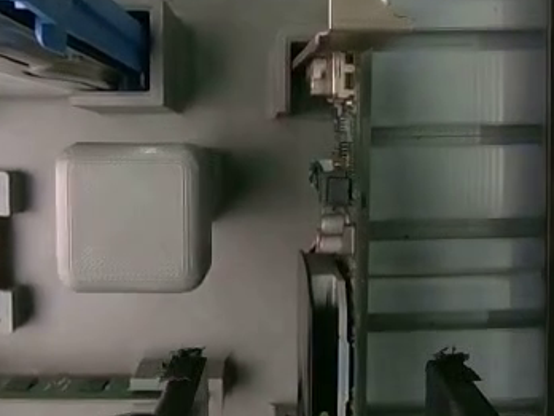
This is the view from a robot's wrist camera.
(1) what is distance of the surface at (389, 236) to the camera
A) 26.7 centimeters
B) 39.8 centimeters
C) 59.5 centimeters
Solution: A)
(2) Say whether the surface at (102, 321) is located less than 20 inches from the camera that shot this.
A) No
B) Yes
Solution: B)
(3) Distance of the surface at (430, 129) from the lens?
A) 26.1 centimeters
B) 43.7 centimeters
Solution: A)
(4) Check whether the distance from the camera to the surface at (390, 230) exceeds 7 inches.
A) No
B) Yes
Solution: B)
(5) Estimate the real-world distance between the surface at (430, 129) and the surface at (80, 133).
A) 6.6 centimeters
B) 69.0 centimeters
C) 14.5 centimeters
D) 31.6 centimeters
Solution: C)
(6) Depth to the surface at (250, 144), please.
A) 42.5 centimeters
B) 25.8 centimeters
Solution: B)
